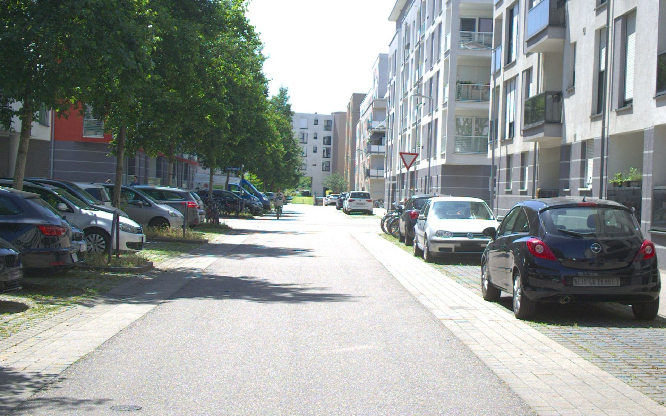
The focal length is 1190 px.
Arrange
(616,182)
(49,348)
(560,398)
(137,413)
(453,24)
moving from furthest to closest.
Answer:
(453,24)
(616,182)
(49,348)
(560,398)
(137,413)

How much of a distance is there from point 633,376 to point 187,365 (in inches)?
148

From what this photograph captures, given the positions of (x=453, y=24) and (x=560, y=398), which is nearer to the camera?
(x=560, y=398)

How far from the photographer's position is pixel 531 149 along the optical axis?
4153cm

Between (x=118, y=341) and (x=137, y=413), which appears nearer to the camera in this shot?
(x=137, y=413)

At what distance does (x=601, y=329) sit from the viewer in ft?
43.8

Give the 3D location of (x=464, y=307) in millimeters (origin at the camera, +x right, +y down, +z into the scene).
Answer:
(1760, 1356, 15645)

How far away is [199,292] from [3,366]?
7.67m

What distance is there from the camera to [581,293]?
13.7m

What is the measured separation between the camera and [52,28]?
19.5 meters

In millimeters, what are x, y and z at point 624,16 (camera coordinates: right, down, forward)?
(7239, -4574, 29272)

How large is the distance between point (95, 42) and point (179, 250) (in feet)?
29.3

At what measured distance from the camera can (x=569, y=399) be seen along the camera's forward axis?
29.2 ft

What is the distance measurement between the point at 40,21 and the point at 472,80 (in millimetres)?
46019

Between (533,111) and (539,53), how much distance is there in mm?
2177

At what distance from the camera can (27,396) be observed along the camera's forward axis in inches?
330

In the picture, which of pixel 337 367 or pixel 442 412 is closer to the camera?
pixel 442 412

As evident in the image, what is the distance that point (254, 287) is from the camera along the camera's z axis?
723 inches

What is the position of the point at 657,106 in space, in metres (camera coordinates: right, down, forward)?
(7.15, -2.12, 25.97)

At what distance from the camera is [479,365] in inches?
404

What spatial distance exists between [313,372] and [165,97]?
2540cm

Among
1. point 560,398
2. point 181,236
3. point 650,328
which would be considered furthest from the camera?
point 181,236

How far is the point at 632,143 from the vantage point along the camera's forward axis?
95.8ft
